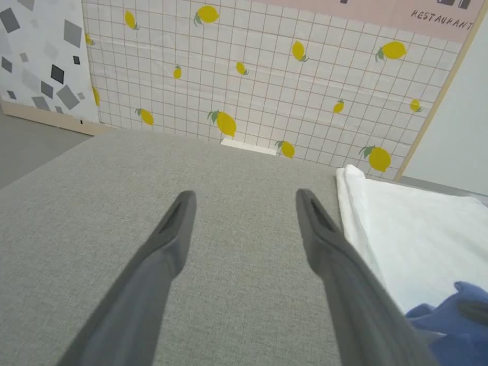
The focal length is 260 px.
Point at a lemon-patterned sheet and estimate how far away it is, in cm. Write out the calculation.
Pixel: (308, 84)
Edge pixels: (87, 45), (429, 110)
Apparent size = sqrt((429 - 87)**2 + (110 - 45)**2) = 348 px
Actual size ~ 124.9 cm
Distance from the camera = focal length * actual size / apparent size = 260 * 124.9 / 348 = 93.3 cm
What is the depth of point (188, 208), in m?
0.099
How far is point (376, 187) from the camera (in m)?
0.432
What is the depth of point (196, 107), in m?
1.004
